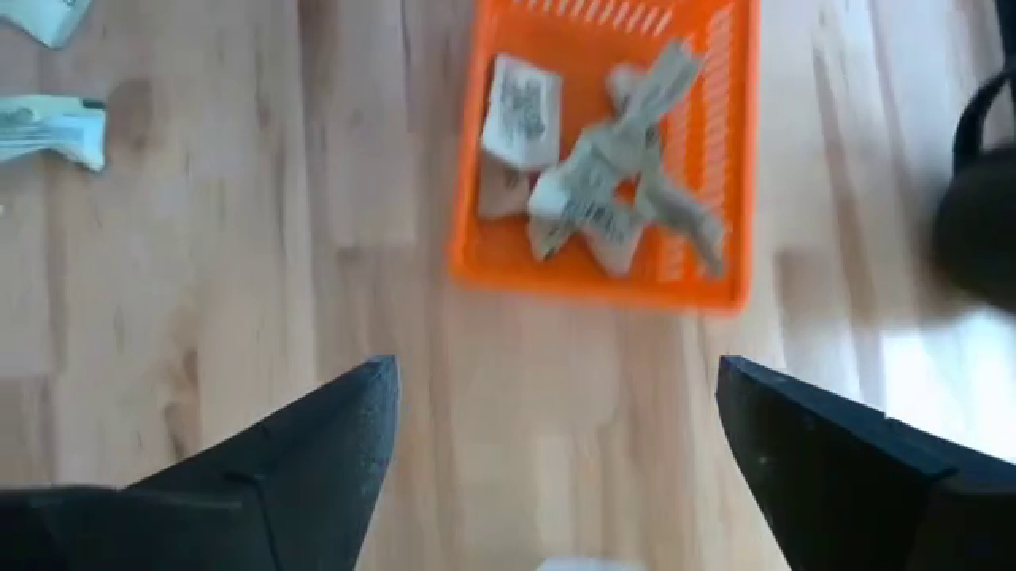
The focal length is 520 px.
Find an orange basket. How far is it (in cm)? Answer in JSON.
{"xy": [577, 37], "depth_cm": 25.1}
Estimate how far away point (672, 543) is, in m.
0.232
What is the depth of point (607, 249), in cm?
23.0
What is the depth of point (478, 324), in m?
0.225
